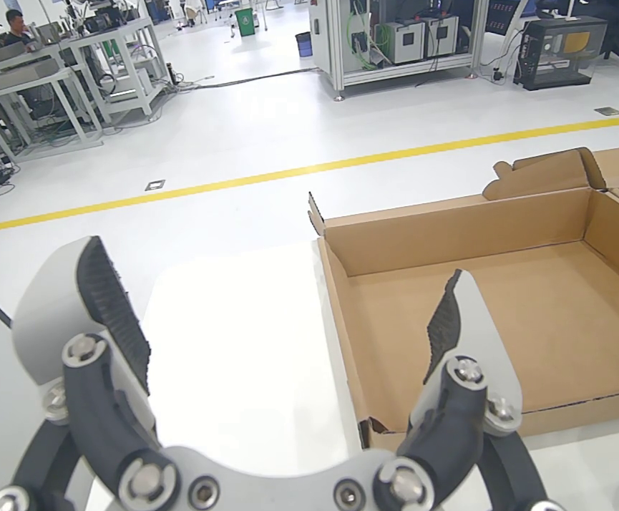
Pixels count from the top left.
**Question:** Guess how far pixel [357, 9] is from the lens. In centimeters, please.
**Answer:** 260.6 centimeters

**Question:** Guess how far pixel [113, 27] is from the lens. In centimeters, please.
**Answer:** 297.3 centimeters

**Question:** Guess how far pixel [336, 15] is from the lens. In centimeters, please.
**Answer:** 257.0 centimeters

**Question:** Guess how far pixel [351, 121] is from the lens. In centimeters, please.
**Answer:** 253.9 centimeters

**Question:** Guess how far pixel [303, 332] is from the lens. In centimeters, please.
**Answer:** 37.6 centimeters

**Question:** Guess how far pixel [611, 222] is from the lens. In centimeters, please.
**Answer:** 38.5 centimeters

